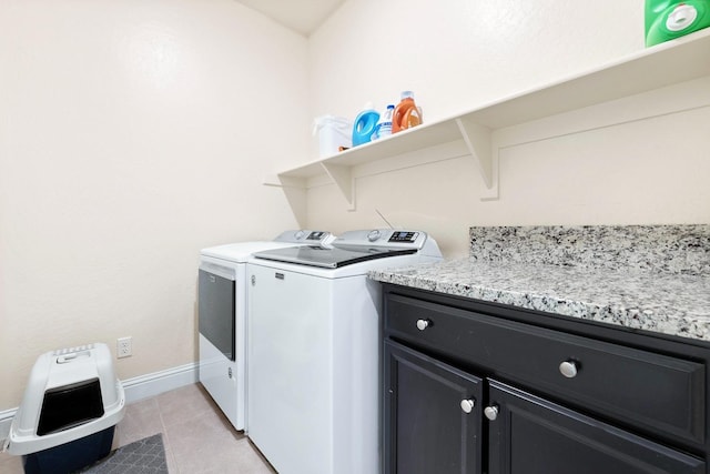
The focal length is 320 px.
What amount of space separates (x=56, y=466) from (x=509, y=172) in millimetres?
2250

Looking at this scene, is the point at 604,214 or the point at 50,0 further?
the point at 50,0

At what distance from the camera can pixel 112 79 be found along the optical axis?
1.79 m

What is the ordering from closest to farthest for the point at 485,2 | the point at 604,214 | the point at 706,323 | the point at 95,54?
the point at 706,323
the point at 604,214
the point at 485,2
the point at 95,54

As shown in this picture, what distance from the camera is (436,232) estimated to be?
1.64m

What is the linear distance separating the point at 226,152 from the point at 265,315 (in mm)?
1351

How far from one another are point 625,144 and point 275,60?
2306mm

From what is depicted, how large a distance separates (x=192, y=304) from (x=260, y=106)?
1.50 meters

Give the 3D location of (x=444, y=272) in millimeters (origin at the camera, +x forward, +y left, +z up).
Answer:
(1034, -293, -117)

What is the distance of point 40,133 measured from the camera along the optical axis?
5.26 feet

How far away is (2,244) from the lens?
1520 millimetres

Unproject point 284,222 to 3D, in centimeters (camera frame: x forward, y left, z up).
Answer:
(247, 55, 11)

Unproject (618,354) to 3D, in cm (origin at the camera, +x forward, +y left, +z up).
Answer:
(60, -50, -22)

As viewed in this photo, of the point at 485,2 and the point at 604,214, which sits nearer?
the point at 604,214

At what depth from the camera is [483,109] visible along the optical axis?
3.78 ft

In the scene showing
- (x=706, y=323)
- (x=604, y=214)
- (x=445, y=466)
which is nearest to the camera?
(x=706, y=323)

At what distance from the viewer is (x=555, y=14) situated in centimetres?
121

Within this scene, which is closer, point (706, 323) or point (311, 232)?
point (706, 323)

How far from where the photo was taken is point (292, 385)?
119 cm

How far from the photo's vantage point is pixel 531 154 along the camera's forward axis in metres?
1.29

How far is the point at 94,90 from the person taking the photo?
5.71ft

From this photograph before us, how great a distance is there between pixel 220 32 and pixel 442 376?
2.51 meters

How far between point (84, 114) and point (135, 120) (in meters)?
0.23
